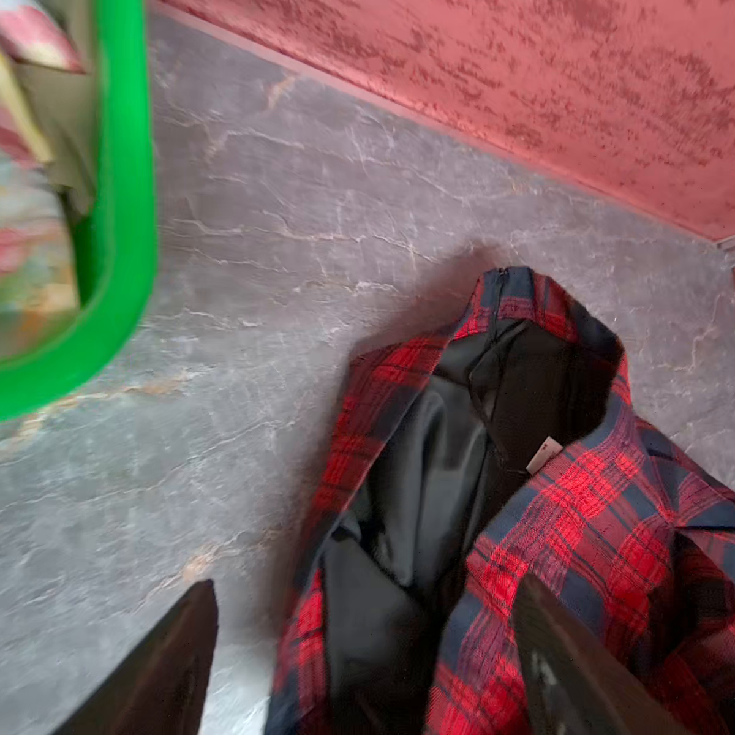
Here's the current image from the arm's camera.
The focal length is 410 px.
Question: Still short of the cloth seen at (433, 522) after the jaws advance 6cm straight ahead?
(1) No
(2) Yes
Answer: (2) Yes

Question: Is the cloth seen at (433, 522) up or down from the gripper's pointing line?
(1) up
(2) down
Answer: (2) down

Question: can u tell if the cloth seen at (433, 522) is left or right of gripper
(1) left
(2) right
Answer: (2) right

